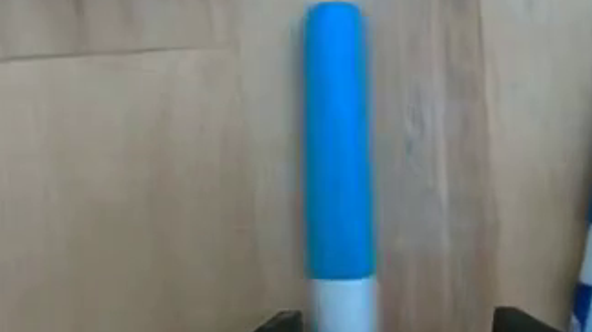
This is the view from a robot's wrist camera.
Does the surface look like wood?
Yes, the surface looks like wood.

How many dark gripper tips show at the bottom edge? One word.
Two

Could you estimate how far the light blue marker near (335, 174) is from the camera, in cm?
9.6 centimeters

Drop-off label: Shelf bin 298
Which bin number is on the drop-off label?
Bin 298

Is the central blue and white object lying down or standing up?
It is lying down.

